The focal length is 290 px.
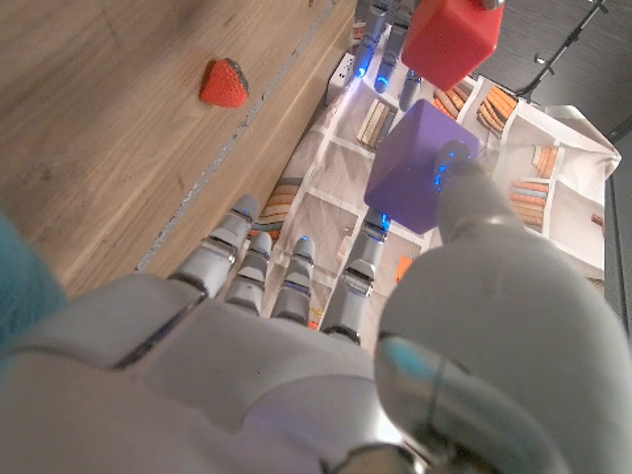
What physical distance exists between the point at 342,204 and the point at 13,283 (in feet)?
1.947

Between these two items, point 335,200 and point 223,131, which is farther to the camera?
point 335,200

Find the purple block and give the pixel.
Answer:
(421,166)

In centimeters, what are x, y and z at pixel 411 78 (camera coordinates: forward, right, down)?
(26.0, 8.5, -12.9)

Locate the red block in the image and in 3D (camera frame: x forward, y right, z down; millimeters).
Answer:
[449,38], at (168, 77, -104)

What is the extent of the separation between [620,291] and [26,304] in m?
1.907

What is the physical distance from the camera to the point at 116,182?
25.4 cm

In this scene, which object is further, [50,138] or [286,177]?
[286,177]

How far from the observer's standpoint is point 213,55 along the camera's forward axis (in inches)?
12.24

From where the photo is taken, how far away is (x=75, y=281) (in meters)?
0.253

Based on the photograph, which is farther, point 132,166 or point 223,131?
point 223,131

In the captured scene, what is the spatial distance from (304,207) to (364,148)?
0.727 ft

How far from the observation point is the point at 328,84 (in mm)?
789

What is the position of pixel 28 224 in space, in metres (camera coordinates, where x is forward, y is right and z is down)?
(0.200, -0.186, -0.007)

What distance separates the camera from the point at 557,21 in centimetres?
141.9

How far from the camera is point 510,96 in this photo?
0.877 meters

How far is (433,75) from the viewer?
19.0cm

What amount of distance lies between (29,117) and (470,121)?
92.3 cm

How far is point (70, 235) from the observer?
0.231 meters
